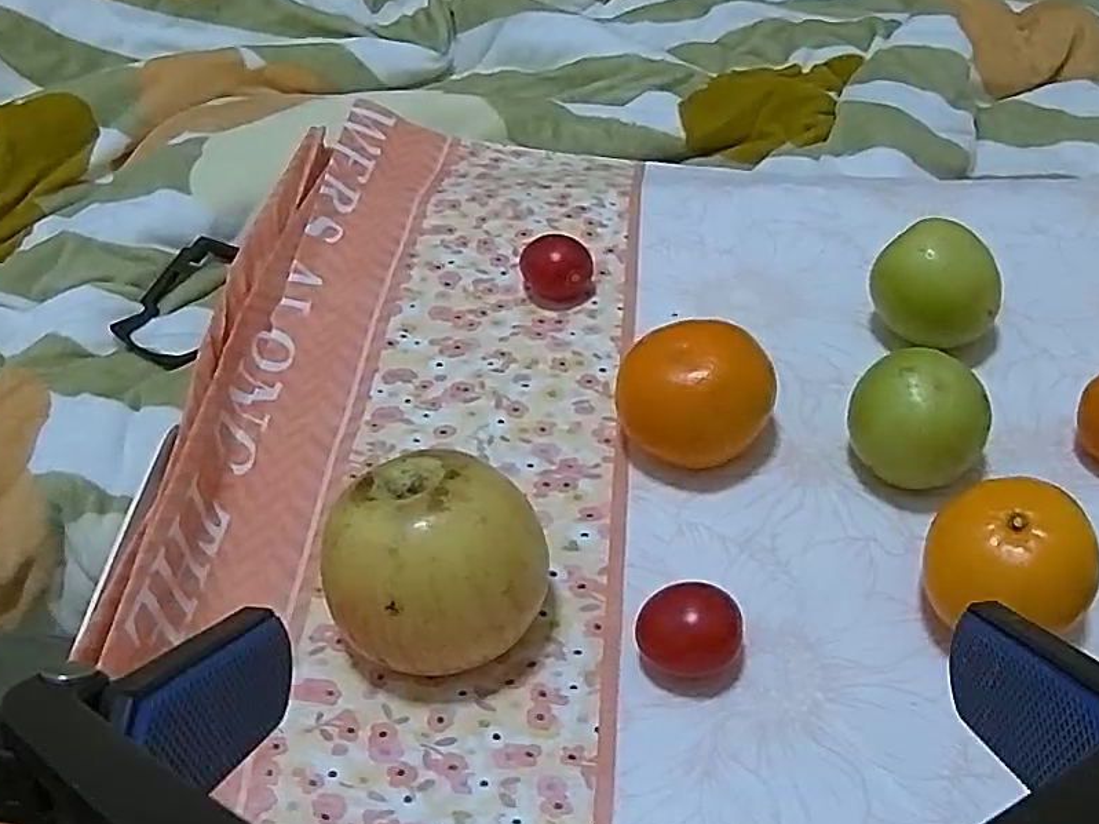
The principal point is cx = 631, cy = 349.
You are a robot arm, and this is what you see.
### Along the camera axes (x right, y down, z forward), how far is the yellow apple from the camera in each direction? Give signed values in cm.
[-5.5, 5.1, 29.2]

